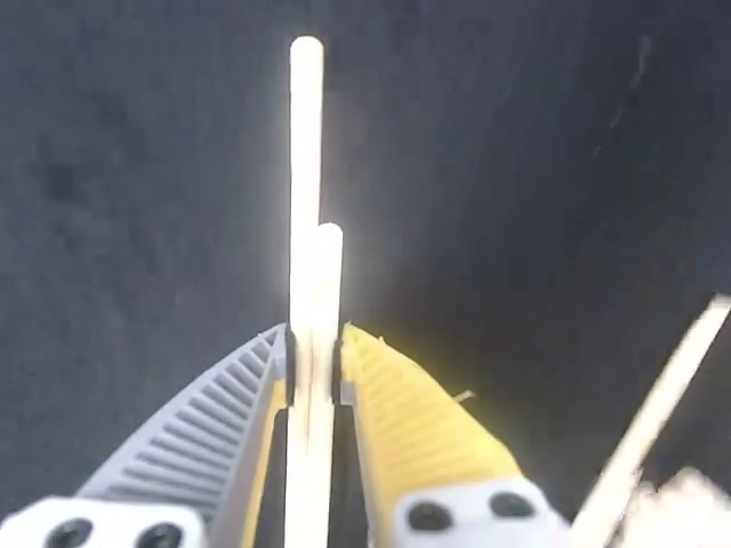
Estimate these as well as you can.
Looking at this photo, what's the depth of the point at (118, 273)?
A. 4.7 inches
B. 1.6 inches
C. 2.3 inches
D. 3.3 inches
A.
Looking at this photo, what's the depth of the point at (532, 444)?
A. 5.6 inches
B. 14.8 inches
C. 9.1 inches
A.
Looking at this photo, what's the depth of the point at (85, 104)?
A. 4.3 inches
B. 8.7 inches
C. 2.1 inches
A.
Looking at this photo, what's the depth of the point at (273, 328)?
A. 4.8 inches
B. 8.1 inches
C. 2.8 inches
A.
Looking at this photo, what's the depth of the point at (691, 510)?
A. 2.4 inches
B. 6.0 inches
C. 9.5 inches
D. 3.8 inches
B.
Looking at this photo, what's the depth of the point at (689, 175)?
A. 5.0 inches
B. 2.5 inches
A.
